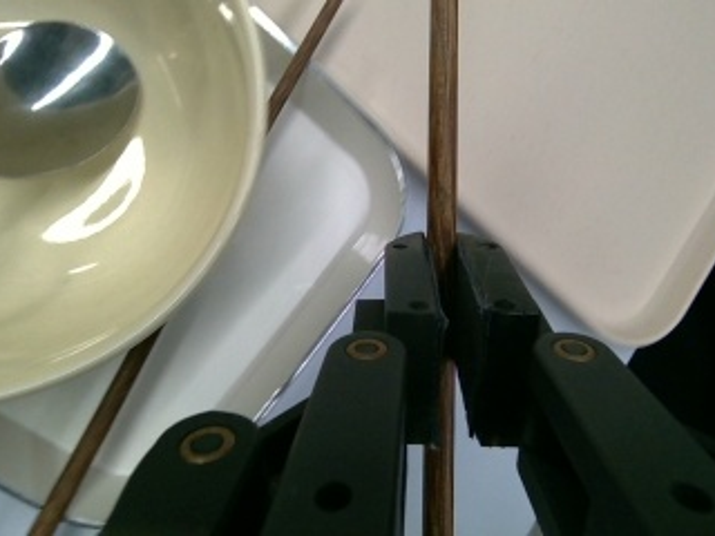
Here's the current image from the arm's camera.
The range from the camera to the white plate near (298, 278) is 6.9 in.
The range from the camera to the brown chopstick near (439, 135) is 4.3 in.
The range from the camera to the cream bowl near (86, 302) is 5.4 in.
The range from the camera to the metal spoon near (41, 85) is 5.2 in.
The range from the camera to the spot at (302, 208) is 6.9 in.
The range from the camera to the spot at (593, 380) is 2.6 in.
